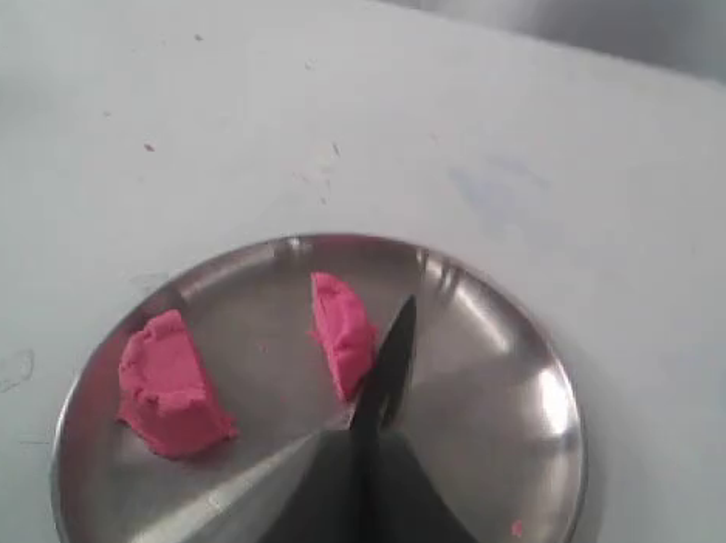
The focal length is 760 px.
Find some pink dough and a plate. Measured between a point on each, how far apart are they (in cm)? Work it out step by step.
Pink dough: at (171, 404), depth ≈ 38.0 cm
Plate: at (154, 528), depth ≈ 35.4 cm
Offset across the image ≈ 5.3 cm
Depth offset = 38.0 - 35.4 = 2.6 cm
Distance = sqrt(offset across the image^2 + depth offset^2) = sqrt(5.3^2 + 2.6^2) = 5.9 cm
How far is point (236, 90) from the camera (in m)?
0.616
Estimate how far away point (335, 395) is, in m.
0.399
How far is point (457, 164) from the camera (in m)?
0.541
